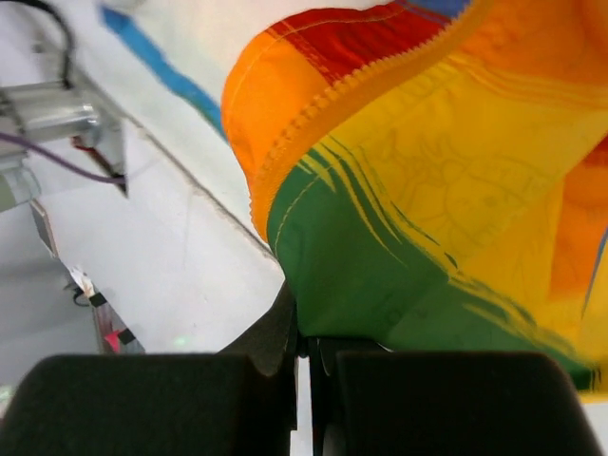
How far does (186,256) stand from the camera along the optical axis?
1.493 feet

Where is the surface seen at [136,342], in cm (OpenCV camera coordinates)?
(-36.3, 22.9, 77.1)

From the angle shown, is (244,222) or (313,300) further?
(244,222)

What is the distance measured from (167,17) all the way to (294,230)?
297 millimetres

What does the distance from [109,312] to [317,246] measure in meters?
0.870

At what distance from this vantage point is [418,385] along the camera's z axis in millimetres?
32

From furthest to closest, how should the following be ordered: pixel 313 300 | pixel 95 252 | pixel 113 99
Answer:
pixel 95 252 → pixel 113 99 → pixel 313 300

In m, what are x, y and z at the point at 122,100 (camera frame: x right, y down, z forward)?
(-0.211, -0.148, 0.413)

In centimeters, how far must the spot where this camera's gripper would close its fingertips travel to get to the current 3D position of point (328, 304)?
5.5

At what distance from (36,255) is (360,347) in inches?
50.22

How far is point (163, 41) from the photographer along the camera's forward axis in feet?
1.041

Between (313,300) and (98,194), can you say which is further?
(98,194)

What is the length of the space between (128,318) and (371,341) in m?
0.772

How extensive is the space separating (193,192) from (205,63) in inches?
5.27

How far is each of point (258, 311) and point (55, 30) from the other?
0.408 meters

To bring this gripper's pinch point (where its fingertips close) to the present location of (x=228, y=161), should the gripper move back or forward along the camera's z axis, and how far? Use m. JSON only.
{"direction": "forward", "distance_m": 0.183}

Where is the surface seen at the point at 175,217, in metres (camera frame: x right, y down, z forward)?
(-0.157, -0.018, 0.432)

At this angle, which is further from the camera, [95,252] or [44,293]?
[44,293]

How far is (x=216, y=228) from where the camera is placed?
0.383 metres

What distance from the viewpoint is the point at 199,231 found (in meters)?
0.407

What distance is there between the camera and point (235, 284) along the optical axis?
1.327ft

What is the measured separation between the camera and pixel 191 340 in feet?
1.857

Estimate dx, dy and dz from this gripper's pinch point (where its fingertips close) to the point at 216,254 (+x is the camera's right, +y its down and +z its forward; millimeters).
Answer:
(-100, 2, 255)

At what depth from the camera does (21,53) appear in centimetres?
53.0

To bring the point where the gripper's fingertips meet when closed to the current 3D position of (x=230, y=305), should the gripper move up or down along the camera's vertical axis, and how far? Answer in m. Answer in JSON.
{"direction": "down", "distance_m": 0.062}

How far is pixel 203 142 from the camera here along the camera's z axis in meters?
0.344

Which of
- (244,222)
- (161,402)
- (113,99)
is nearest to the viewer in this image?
(161,402)
